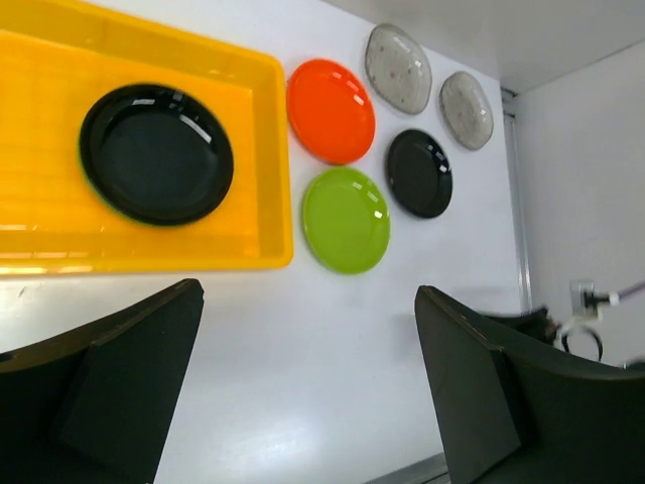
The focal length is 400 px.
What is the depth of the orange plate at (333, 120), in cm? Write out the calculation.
Real size: about 14.7 cm
Edge pixels: (306, 63), (354, 159)
Size in pixels = sqrt((354 - 306)^2 + (159 - 63)^2) = 107 px
Depth = focal length * real size / size in pixels = 400 * 14.7 / 107 = 55.0 cm
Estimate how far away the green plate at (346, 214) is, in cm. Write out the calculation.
Real size: about 14.9 cm
Edge pixels: (346, 167), (346, 273)
Size in pixels = 273 - 167 = 106 px
Depth = focal length * real size / size in pixels = 400 * 14.9 / 106 = 56.2 cm
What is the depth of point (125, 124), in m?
0.40
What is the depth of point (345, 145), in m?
0.57
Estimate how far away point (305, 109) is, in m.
0.54
